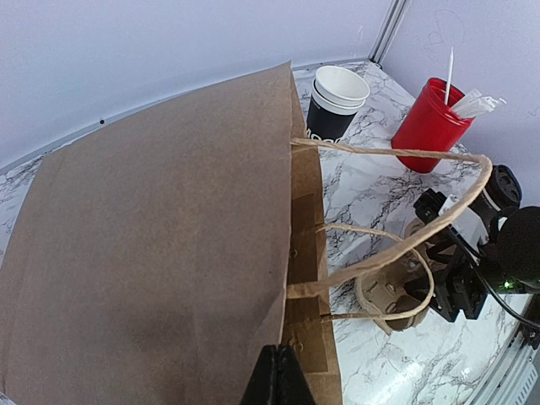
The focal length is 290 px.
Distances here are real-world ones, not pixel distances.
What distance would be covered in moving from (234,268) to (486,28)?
0.751 metres

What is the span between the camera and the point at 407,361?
31.5 cm

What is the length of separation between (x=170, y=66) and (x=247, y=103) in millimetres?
424

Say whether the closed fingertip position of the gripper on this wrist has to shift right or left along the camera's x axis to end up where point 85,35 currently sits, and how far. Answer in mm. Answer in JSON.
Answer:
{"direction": "left", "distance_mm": 300}

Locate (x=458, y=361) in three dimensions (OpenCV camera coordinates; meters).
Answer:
(0.270, 0.226, 0.318)

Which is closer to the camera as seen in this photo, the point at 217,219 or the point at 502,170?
the point at 217,219

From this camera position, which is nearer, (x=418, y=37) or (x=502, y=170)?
(x=502, y=170)

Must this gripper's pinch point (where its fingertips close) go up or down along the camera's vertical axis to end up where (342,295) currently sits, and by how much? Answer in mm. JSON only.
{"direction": "down", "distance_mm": 61}

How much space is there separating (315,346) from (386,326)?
0.171 metres

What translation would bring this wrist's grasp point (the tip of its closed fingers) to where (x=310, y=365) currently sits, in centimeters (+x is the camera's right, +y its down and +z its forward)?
(2.4, 6.1, 9.2)

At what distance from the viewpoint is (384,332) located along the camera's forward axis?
1.091ft

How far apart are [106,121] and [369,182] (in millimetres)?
501

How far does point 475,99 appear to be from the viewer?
326mm

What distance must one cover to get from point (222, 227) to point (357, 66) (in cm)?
72.3

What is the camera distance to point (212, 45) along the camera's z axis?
18.95 inches

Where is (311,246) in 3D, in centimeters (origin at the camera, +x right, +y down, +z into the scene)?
(2.8, 3.0, 22.0)

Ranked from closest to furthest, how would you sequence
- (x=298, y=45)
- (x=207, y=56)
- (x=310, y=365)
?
(x=310, y=365), (x=207, y=56), (x=298, y=45)

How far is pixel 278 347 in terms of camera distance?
8.8cm

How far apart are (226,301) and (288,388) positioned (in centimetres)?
4.7

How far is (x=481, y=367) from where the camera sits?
31.4 centimetres

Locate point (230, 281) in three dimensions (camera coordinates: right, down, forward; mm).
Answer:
(-17, 29, 108)

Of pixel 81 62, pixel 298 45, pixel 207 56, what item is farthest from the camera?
pixel 298 45

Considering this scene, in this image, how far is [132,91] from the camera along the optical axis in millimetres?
462

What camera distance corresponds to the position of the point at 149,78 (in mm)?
462

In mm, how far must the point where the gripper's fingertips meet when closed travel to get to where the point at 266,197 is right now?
62

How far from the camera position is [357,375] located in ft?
0.986

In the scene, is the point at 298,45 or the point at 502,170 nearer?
the point at 502,170
